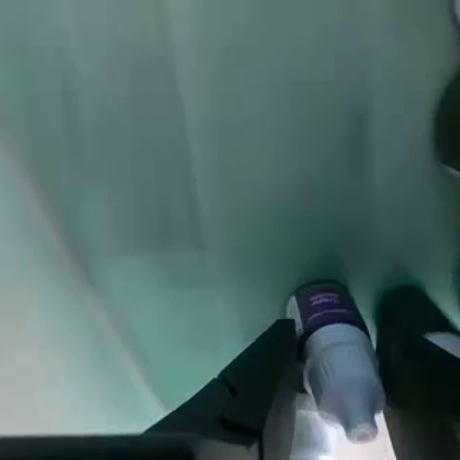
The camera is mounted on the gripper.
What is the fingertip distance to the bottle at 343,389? 2.1 centimetres
